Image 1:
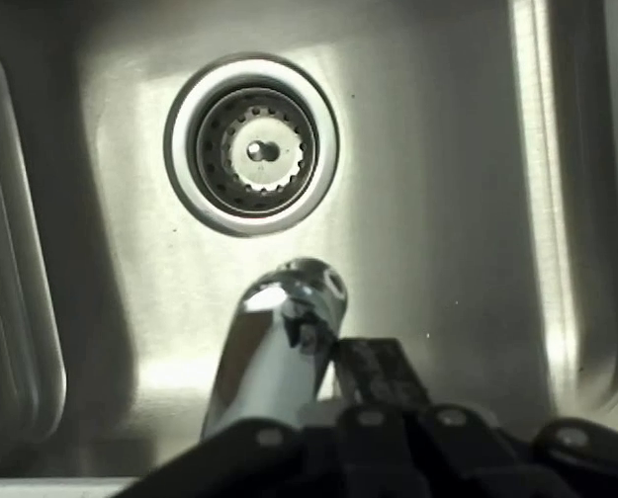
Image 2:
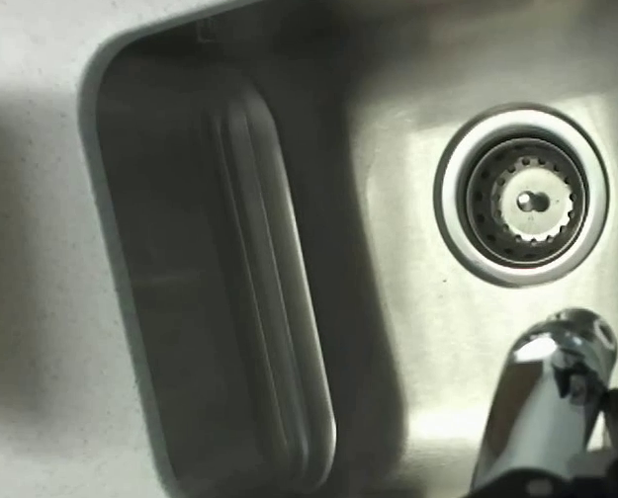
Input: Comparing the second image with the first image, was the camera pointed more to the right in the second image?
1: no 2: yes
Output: 1
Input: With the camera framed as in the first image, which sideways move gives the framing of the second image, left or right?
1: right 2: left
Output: 2
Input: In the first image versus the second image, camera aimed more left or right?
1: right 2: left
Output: 1
